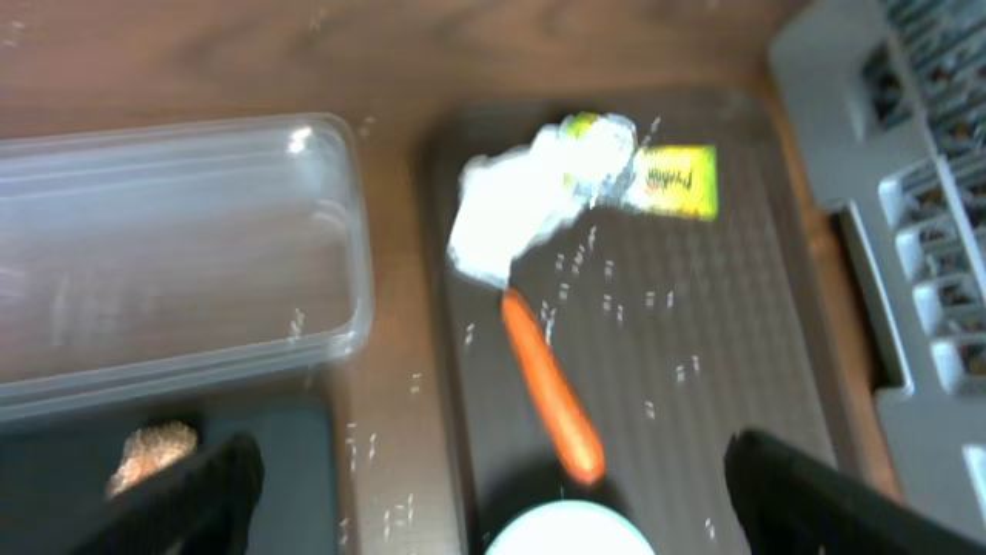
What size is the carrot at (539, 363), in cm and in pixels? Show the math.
Real size ~ 14.2 cm
Opposite edges: (506, 291), (594, 482)
Apparent size = sqrt((594 - 506)**2 + (482 - 291)**2) = 210 px
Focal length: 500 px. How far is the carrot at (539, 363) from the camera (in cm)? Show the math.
Depth = focal length * real size / apparent size = 500 * 14.2 / 210 = 33.8 cm
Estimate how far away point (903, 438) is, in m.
0.370
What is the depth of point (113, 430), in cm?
32.5
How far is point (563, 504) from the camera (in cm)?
30.6
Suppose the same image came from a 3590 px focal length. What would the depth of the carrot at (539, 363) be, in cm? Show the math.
Depth = focal length * real size / apparent size = 3590 * 14.2 / 210 = 242.8 cm
